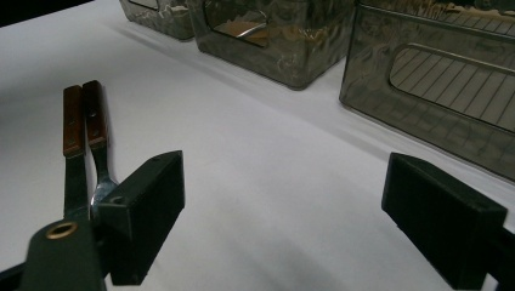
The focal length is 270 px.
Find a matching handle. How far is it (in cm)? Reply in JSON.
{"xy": [72, 93], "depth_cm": 24.6}
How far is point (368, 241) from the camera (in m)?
0.137
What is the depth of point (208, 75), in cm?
26.7
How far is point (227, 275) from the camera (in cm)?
13.3
